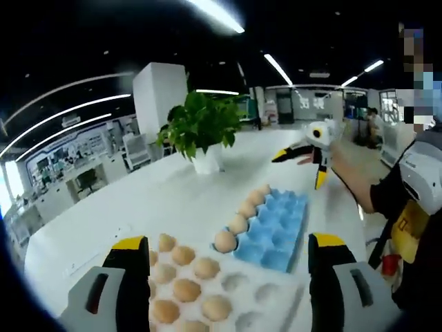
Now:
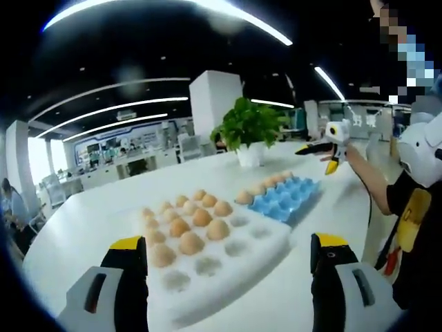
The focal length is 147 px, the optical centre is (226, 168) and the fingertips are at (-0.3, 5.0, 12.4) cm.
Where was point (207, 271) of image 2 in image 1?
out of view
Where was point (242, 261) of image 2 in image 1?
out of view
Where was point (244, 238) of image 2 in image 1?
[251, 307]
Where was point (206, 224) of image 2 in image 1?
[195, 298]
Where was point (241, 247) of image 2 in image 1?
[253, 319]
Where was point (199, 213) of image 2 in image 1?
[177, 284]
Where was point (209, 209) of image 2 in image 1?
[186, 268]
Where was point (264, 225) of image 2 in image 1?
[268, 282]
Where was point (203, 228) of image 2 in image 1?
[193, 304]
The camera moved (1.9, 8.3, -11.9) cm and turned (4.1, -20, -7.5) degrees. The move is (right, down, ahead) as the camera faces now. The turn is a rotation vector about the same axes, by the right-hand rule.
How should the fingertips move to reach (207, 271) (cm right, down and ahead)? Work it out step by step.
Same point in image 1: out of view, so can't triangulate
Depth ≈ 15.6 cm
Right of the camera ≈ -2.4 cm
Down from the camera ≈ 13.3 cm
From the fingertips = (right, down, depth) − fingertips = (-2.4, 13.3, 15.6) − (-0.3, 5.0, 12.4) = (-2.1, 8.3, 3.2) cm
Between the fingers? no
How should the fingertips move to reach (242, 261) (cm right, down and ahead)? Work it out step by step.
Same point in image 1: out of view, so can't triangulate
Depth ≈ 16.8 cm
Right of the camera ≈ 2.2 cm
Down from the camera ≈ 12.3 cm
From the fingertips = (right, down, depth) − fingertips = (2.2, 12.3, 16.8) − (-0.3, 5.0, 12.4) = (2.5, 7.3, 4.4) cm
Between the fingers? no
